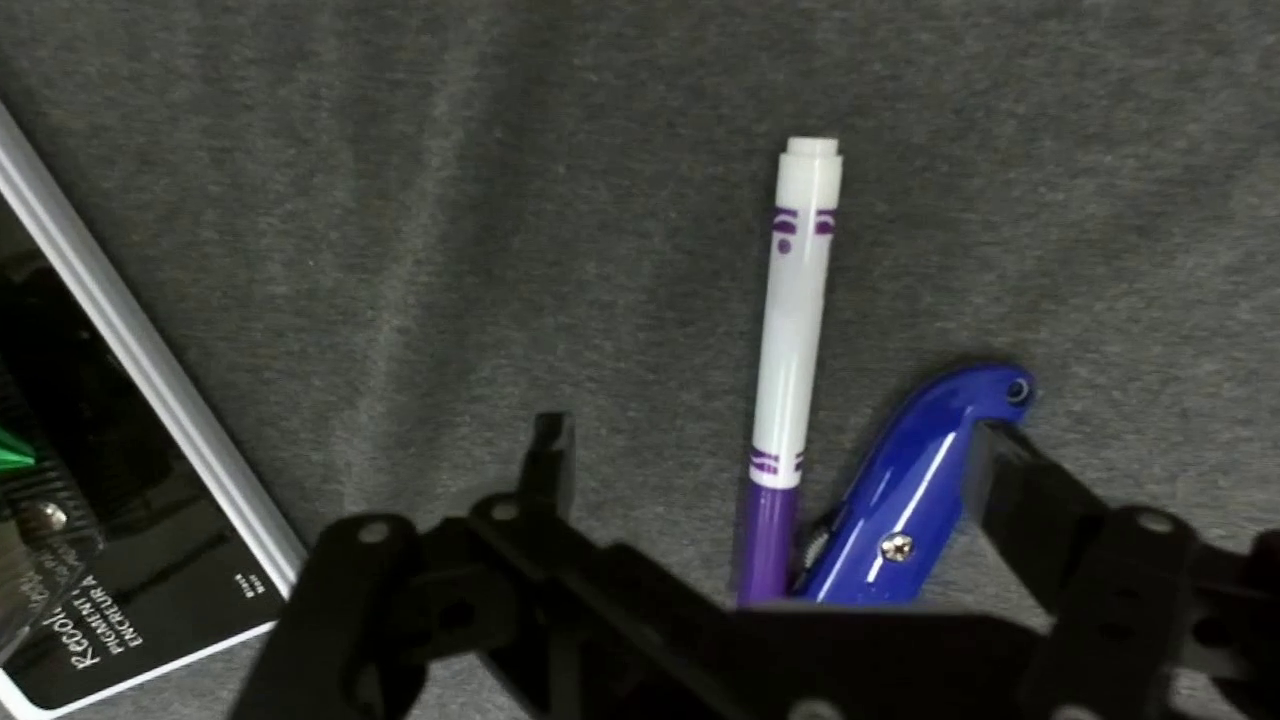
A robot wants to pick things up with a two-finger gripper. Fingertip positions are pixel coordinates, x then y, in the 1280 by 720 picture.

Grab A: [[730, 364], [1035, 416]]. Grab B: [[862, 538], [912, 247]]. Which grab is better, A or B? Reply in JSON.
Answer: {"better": "A", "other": "finger_hits_object"}

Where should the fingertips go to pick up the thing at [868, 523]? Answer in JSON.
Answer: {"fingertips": [[727, 388], [1046, 404]]}

